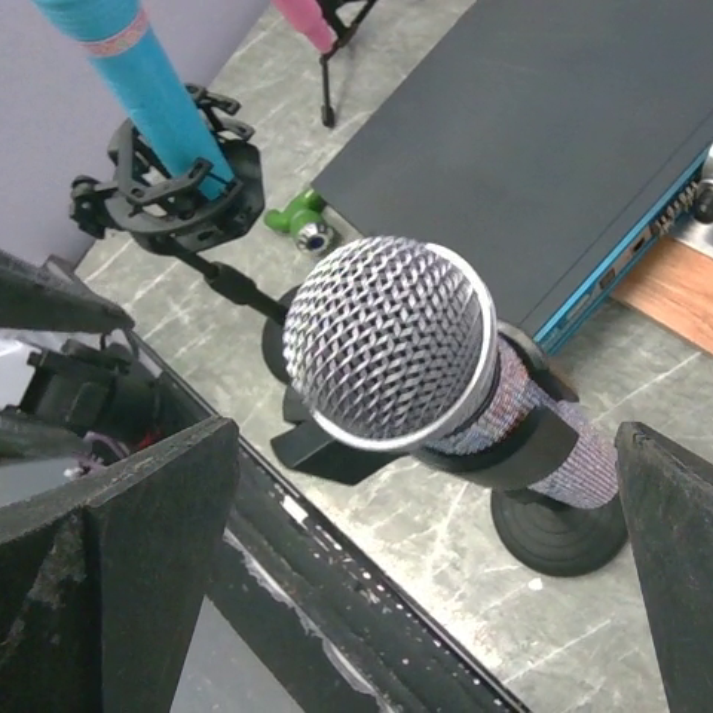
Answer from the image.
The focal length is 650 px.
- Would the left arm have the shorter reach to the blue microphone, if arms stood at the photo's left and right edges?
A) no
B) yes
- B) yes
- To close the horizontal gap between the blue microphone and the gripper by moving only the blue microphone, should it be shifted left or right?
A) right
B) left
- A) right
